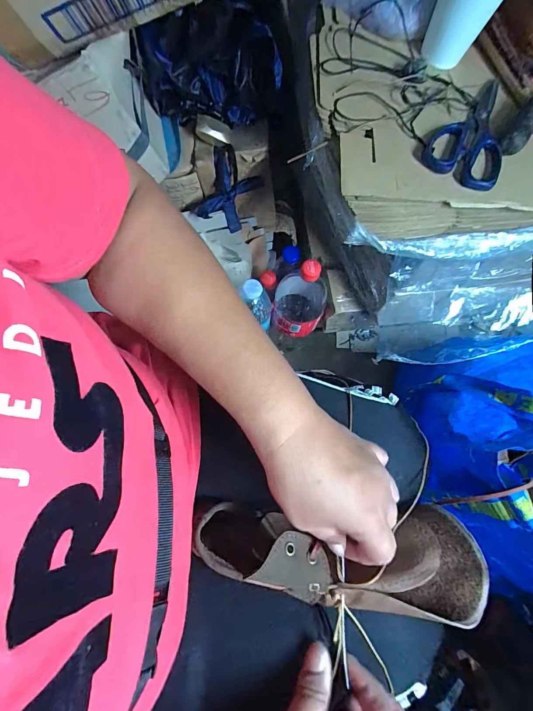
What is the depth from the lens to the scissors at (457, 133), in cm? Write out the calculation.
Opposite edges: (487, 81), (487, 191)
Physical span across the view ≈ 12.6 cm
Span in the image = 191 − 81 = 110 px
Focal length ≈ 340 px
Distance from the camera = focal length × physical span ÷ span in the image = 340 × 12.6 ÷ 110 = 38.9 cm
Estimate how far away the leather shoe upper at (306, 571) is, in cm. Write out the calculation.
Opposite edges: (193, 530), (490, 579)
Physical span across the view ≈ 25.5 cm
Span in the image = √((490 − 193)² + (579 − 530)²) = 301 px
Distance from the camera = focal length × physical span ÷ span in the image = 340 × 25.5 ÷ 301 = 28.8 cm
